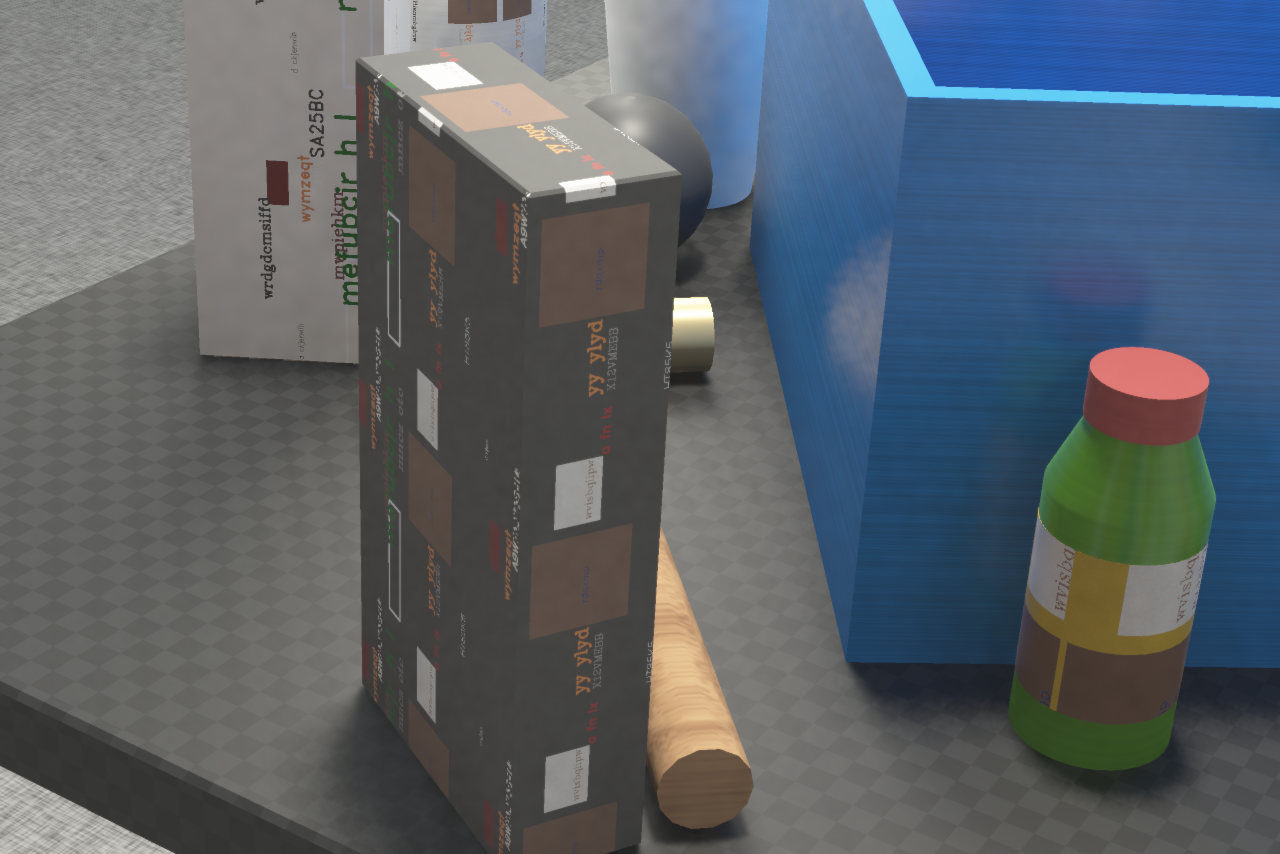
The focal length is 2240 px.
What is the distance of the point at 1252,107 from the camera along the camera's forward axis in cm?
56.7

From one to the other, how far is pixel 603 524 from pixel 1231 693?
0.223 metres

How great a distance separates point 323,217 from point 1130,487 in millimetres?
320

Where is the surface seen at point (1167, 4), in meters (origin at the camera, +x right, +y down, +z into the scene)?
(0.202, -0.162, 0.857)

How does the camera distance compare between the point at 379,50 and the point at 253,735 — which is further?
the point at 379,50

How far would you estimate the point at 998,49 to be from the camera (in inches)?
33.95

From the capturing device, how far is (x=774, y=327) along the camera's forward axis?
0.819 metres

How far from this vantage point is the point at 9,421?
0.744m

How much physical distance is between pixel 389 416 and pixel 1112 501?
184mm

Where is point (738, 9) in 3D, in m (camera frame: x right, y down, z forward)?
(0.039, -0.166, 0.891)

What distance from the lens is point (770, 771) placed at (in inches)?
23.32

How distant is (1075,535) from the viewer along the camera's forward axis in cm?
57.4

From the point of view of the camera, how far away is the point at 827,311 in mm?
689

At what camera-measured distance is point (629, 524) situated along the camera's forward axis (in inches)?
20.24

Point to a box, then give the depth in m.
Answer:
[512,439], 0.493 m

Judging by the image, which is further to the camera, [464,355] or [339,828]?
[339,828]

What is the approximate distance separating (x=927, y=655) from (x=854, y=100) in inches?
6.34

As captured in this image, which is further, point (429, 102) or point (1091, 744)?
point (1091, 744)
